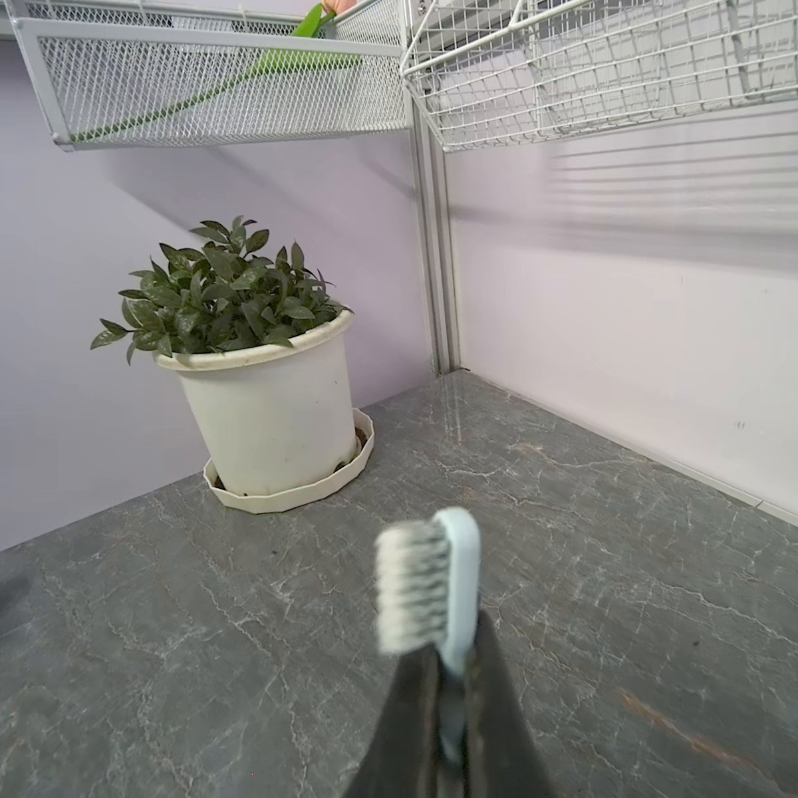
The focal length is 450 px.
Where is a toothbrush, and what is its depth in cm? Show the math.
Location: (429, 552)
Edges: (377, 633), (474, 636)
Size in pixels = sqrt((474 - 377)^2 + (636 - 633)^2) = 97 px
Actual size ≈ 1.7 cm
Distance from the camera = focal length * actual size / size in pixels = 450 * 1.7 / 97 = 7.9 cm
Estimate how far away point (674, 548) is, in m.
0.319
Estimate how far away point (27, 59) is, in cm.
26.0
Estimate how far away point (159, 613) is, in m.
0.312
